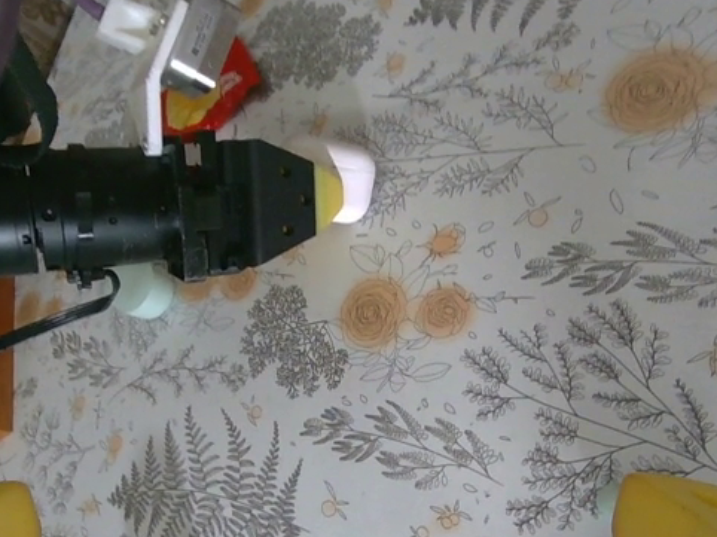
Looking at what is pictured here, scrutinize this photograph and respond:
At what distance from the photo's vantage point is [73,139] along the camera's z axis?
57.0 cm

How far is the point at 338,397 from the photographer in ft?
1.023

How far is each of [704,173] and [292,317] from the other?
219 mm

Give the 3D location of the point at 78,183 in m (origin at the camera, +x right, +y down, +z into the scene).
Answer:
(-0.117, -0.035, 0.234)

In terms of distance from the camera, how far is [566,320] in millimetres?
266

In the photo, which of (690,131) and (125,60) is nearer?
(690,131)

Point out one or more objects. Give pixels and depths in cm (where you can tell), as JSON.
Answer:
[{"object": "case", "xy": [348, 179], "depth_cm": 31.8}, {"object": "red-and-yellow packet", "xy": [220, 88]}]

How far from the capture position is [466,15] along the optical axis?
358mm

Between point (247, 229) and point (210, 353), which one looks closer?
point (247, 229)

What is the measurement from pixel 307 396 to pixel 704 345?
7.50 inches

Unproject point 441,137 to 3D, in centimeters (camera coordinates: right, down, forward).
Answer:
(4.6, -7.4, 33.6)

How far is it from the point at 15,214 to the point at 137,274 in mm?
181

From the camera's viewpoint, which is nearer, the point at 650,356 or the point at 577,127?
the point at 650,356

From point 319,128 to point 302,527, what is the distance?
0.246 meters

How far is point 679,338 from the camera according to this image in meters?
0.241

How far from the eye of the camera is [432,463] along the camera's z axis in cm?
27.4

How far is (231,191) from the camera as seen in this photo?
0.858 feet

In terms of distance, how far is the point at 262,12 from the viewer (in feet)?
1.546
